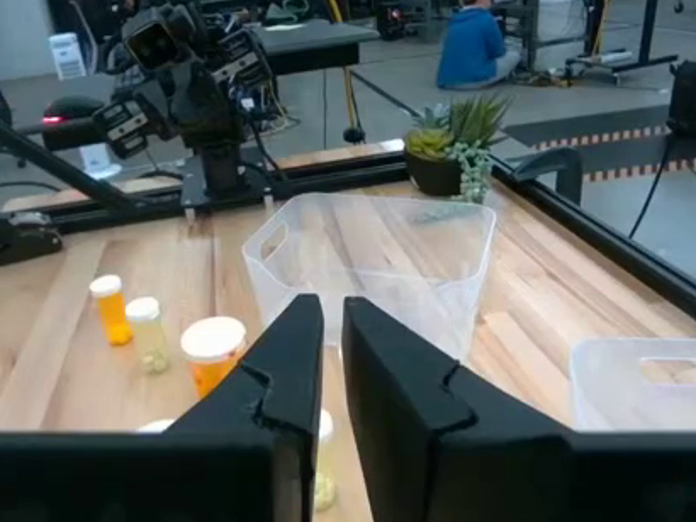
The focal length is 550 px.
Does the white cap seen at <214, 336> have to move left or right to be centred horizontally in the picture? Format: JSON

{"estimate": "right"}

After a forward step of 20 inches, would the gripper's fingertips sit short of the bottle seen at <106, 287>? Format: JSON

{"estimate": false}

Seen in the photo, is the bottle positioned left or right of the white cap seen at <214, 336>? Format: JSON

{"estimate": "left"}

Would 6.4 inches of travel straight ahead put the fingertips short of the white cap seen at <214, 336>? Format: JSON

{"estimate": true}

